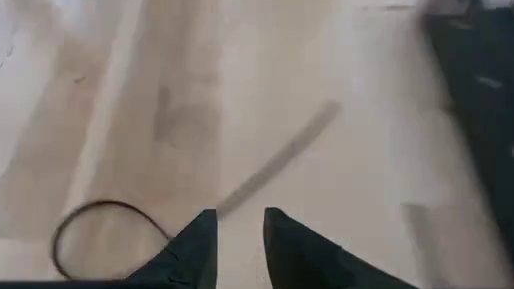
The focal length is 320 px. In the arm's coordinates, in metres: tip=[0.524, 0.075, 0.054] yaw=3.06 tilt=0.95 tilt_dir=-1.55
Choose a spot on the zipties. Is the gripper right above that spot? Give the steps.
Zipties: pixel (104, 235)
Where the gripper would land: (249, 263)
Error right in the image ≈ -0.076 m
Error up in the image ≈ 0.017 m
Image right, in the arm's axes = (cos(yaw), sin(yaw)) = (cos(3.06), sin(3.06)) = (-0.997, 0.082)
Image up, in the arm's axes = (-sin(yaw), cos(yaw)) = (-0.082, -0.997)
Move = error right × image right + error up × image up = -0.076 × (-0.997, 0.082) + 0.017 × (-0.082, -0.997) = (0.074, -0.023) m
New position = tip + move = (0.524, 0.075) + (0.074, -0.023) = (0.598, 0.052) m
Length of the move = √(0.074² + (-0.023)²) = 0.077 m
Lined up (within 0.02 m)? 0.077 ≥ 0.02, so no
